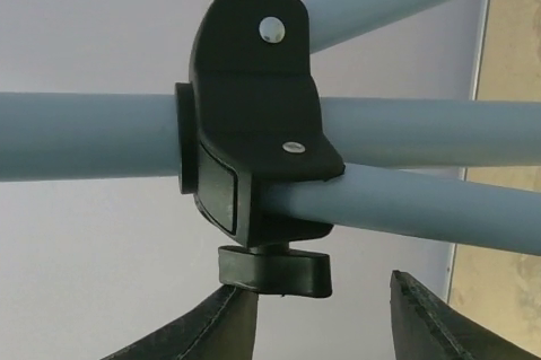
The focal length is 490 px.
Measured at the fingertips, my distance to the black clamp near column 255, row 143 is 6.2 cm.
